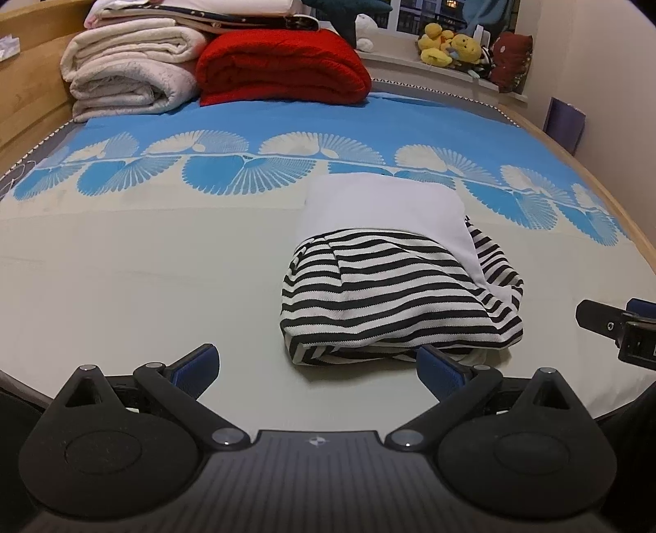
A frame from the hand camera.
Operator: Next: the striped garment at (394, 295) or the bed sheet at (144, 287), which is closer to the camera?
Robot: the striped garment
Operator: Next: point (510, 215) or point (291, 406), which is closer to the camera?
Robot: point (291, 406)
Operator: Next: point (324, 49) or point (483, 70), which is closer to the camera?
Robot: point (324, 49)
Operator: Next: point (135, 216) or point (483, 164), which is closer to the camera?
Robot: point (135, 216)
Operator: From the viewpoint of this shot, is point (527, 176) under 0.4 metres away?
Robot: no
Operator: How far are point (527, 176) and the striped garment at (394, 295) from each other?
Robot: approx. 0.729 metres
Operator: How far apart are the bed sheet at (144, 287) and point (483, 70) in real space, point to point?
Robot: approx. 1.807 metres
